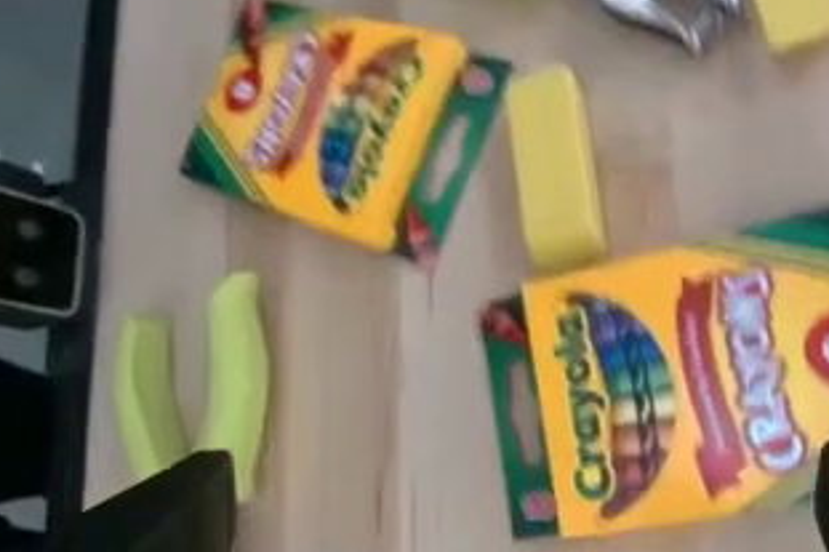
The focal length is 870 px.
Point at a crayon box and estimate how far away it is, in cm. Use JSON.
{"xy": [691, 361], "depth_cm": 21.9}
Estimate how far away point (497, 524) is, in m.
0.249
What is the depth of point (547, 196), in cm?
24.8
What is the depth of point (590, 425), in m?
0.228
